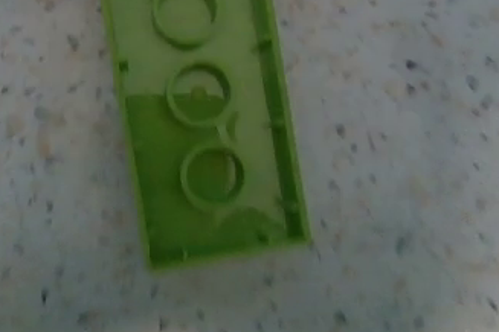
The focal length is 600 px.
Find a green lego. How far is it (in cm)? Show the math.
Location: (188, 14)
Edge pixels: (121, 102), (283, 75)
Apparent size = √((283 - 121)² + (102 - 75)²) = 164 px
Real size ≈ 3.1 cm
Depth = focal length × real size / apparent size = 600 × 3.1 / 164 = 11.3 cm
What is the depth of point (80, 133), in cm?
12.2
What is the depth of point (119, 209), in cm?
12.3
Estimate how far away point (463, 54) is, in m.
0.129
